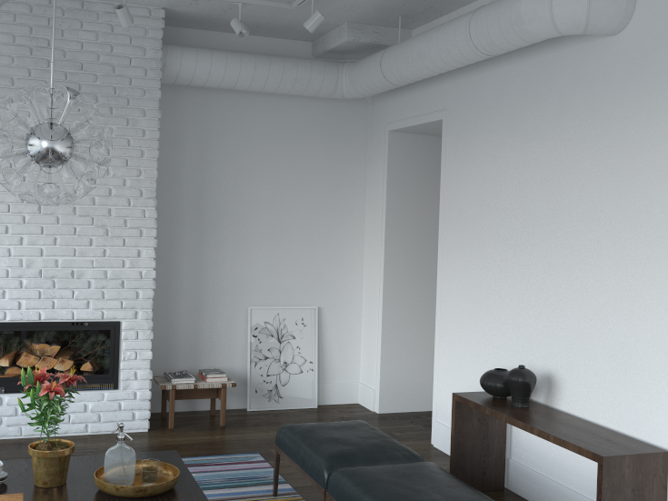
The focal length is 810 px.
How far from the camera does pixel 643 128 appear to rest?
414cm

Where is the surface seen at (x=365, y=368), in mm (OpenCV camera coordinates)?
(282, 1058, 7289)

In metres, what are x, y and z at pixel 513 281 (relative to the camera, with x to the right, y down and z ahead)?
(1.14, 0.19, 5.18)

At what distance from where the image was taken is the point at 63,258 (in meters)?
5.83

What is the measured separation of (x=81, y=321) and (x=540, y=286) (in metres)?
3.27

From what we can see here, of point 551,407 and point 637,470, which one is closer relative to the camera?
point 637,470

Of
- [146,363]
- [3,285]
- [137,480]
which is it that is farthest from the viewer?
[146,363]

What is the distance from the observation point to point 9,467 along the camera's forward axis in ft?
12.7

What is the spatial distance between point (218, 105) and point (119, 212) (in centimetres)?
141

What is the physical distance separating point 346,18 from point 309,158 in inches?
54.1

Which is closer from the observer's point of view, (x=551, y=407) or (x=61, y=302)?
(x=551, y=407)

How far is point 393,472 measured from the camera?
12.7 ft

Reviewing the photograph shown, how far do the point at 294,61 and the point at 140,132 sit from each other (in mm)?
1428

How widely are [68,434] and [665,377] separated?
411 centimetres

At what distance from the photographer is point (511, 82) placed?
5.23m

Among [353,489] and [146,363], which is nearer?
[353,489]

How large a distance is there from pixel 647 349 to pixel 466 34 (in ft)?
6.95

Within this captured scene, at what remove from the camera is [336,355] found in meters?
7.30

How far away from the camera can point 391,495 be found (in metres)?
3.56

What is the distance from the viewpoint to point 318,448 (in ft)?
14.1

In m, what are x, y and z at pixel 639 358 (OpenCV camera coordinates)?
(1.54, 0.54, 4.16)

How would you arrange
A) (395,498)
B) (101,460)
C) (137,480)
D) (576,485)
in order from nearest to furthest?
(395,498) → (137,480) → (101,460) → (576,485)

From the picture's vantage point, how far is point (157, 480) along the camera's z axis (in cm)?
366
